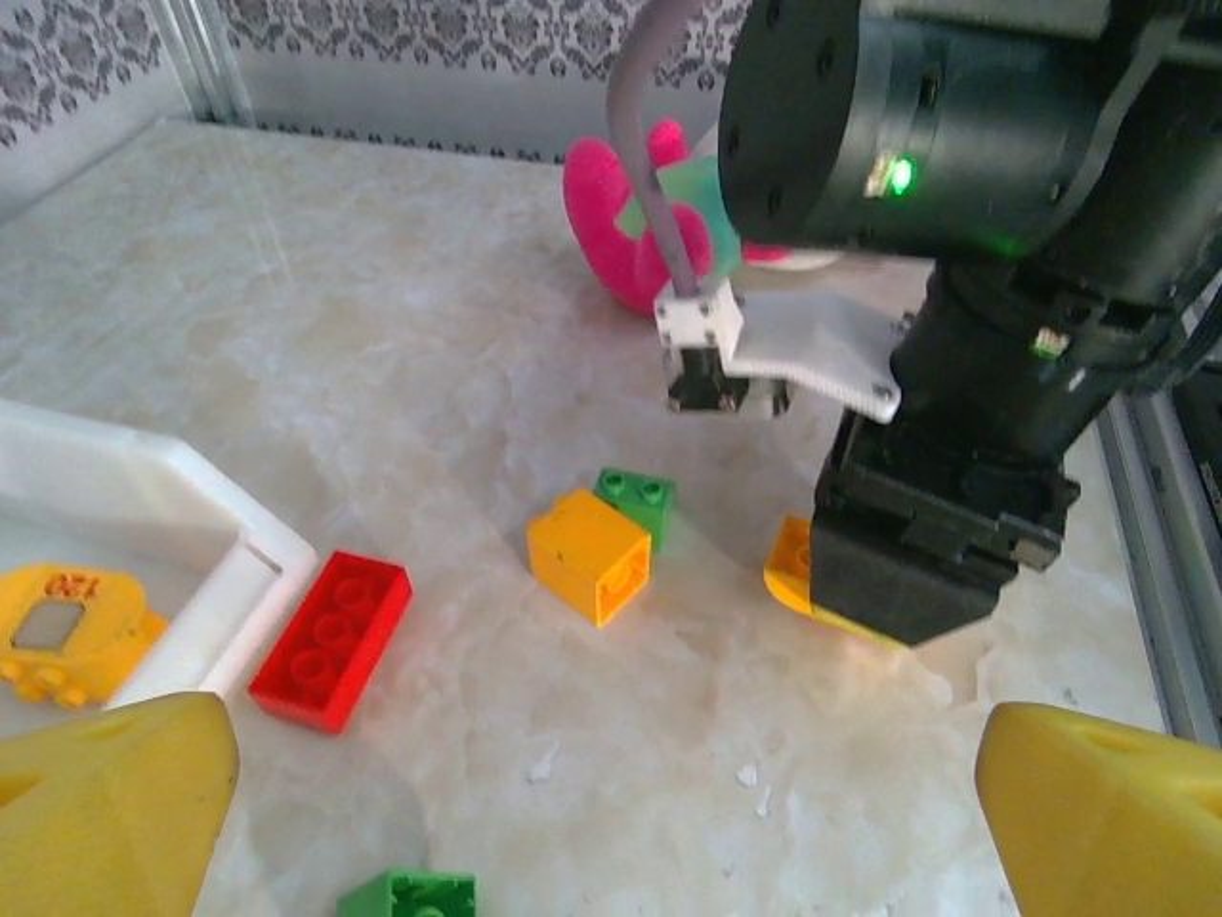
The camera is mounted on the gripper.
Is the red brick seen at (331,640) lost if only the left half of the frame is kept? No
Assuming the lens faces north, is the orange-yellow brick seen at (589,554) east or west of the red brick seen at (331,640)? East
